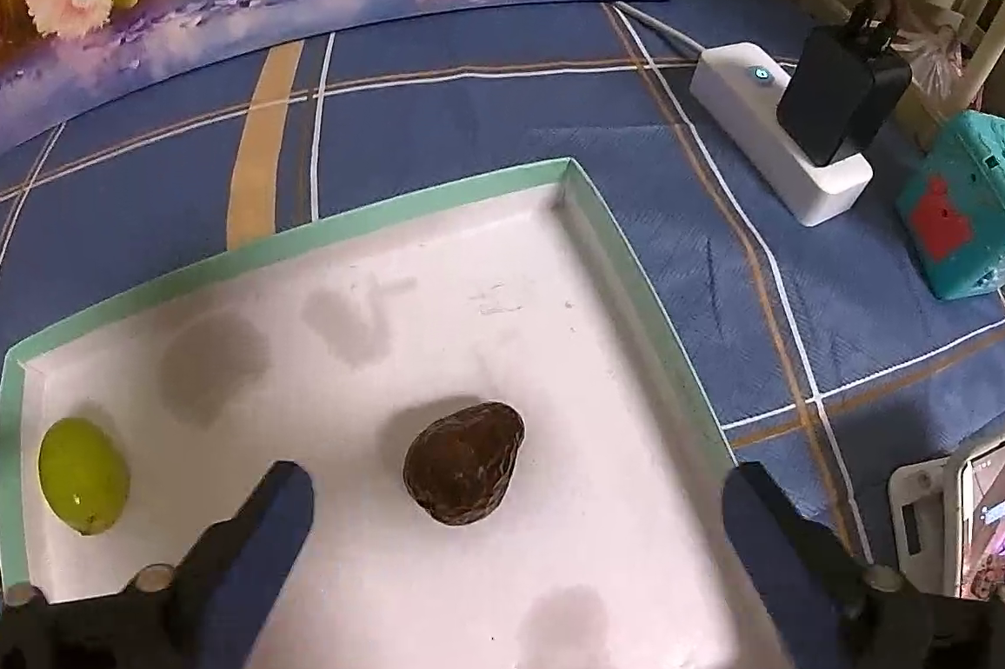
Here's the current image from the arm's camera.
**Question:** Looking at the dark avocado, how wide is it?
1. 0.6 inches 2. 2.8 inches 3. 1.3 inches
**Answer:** 3.

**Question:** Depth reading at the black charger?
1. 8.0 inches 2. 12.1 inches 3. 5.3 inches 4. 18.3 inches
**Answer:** 1.

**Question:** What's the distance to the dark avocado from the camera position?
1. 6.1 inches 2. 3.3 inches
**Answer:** 1.

